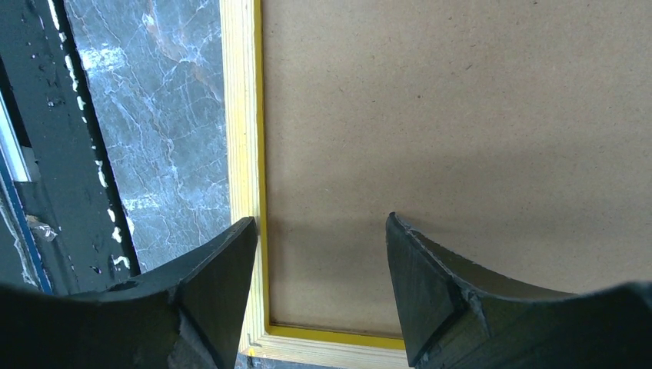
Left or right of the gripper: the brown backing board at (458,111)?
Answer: right
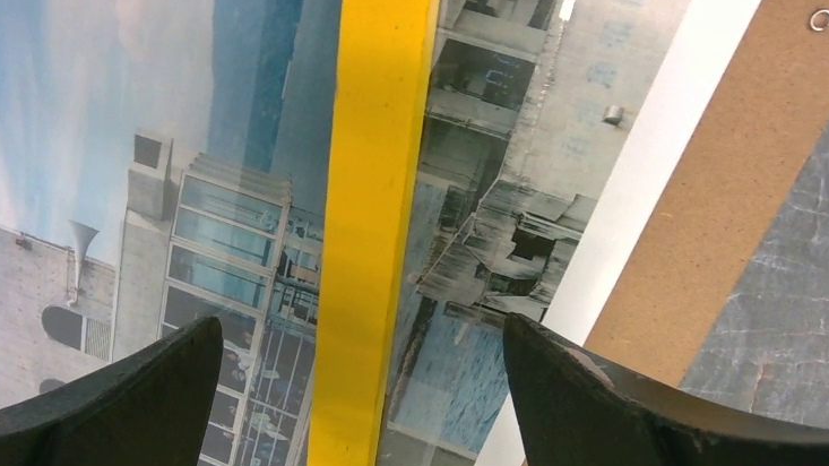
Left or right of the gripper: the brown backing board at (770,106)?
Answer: right
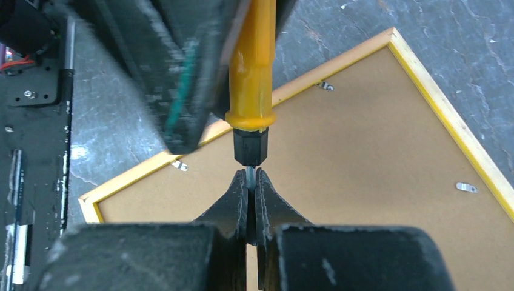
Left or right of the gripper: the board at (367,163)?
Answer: right
